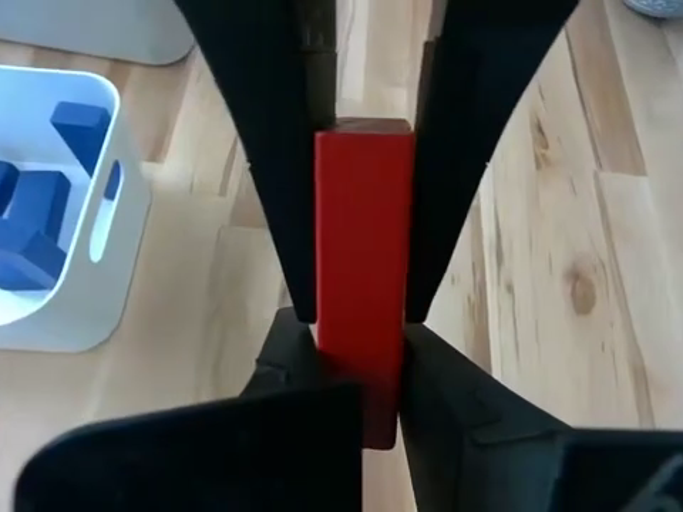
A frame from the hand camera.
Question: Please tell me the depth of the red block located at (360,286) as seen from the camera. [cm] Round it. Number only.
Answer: 7

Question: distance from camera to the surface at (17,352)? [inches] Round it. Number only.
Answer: 10

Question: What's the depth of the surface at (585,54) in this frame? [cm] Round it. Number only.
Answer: 40

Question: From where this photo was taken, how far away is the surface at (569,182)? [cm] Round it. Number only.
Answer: 34

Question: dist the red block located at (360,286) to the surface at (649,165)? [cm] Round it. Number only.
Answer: 37

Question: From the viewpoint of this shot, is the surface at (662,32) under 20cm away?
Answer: No.

